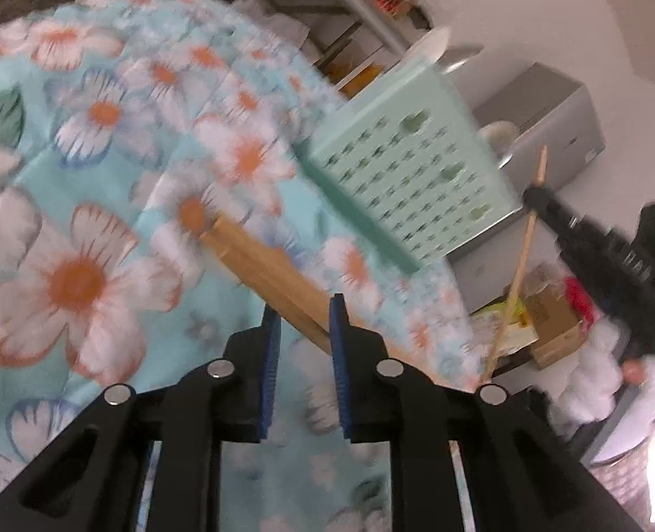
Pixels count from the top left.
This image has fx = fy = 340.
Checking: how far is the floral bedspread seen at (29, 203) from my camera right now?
~7.8 cm

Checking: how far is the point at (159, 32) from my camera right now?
~18.9 cm

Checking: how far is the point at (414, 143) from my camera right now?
~24.9 cm

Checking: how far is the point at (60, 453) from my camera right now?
~4.5 cm

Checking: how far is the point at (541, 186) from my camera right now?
~19.6 cm

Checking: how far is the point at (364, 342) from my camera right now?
~9.7 cm

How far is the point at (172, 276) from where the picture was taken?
~12.1 cm

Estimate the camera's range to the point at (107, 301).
~9.4 cm

